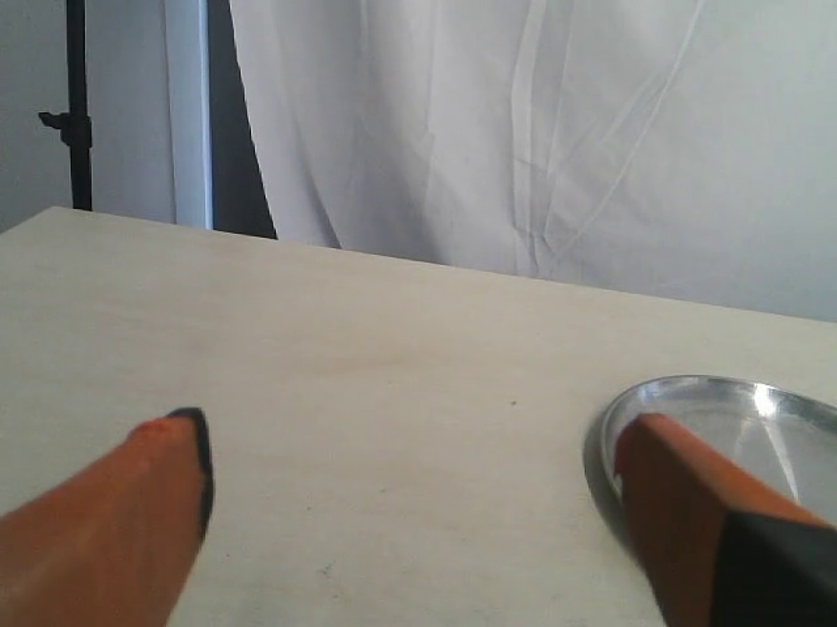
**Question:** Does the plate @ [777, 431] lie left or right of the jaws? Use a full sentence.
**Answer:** Relative to my fingers, the plate @ [777, 431] is on my right.

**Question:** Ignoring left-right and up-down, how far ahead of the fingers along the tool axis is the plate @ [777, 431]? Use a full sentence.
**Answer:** The approach-axis offset between the TCP and the plate @ [777, 431] is 11.9 in.

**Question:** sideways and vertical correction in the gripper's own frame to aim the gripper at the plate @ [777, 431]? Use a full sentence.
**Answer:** To line the gripper up with the plate @ [777, 431] in its own frame, it should move 10.2 in right and 7.6 in down.

